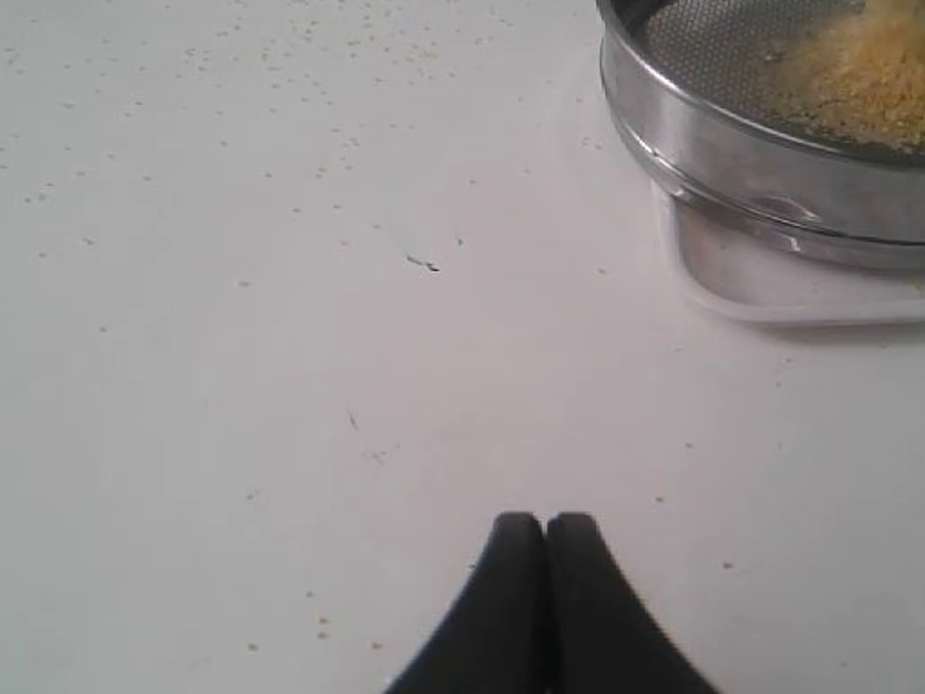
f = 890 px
Centering the tool tip on the white tray near (x=859, y=284) calls for a sideways translation of 10.9 cm to the right.
Depth-wise, along the approach, the white tray near (x=859, y=284) lies in front of the fingers by 18.8 cm.
You point straight at the sieve near (x=804, y=185) after moving 8.2 cm to the right and 2.1 cm up.
In camera coordinates, the sieve near (x=804, y=185) has a depth of 27.2 cm.
